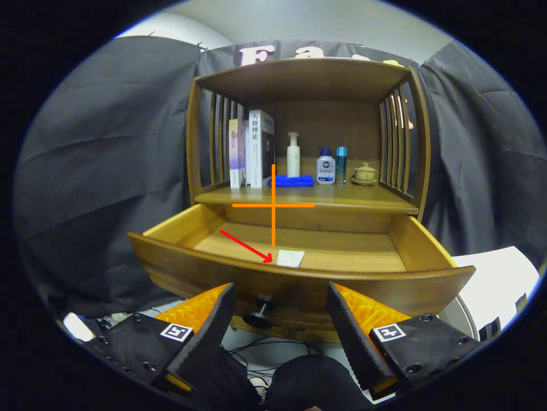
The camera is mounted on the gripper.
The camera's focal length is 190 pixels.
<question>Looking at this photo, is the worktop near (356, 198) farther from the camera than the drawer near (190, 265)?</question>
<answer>yes</answer>
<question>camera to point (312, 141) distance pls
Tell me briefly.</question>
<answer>0.661 m, roughly.</answer>
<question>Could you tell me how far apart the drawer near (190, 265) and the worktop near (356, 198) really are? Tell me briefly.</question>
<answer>About 0.375 m.</answer>
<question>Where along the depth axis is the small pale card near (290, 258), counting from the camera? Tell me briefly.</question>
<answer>The small pale card near (290, 258) sits about 0.370 m away.</answer>
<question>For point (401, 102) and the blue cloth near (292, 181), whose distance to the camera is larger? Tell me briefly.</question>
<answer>I think the blue cloth near (292, 181).</answer>
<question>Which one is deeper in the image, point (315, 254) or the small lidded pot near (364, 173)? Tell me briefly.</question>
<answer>I'd go with the small lidded pot near (364, 173).</answer>
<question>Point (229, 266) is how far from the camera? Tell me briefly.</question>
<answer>The depth is 0.182 m.</answer>
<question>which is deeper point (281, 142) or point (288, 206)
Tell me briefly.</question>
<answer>Point (281, 142) sits farther back.</answer>
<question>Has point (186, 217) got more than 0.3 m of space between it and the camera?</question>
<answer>yes</answer>
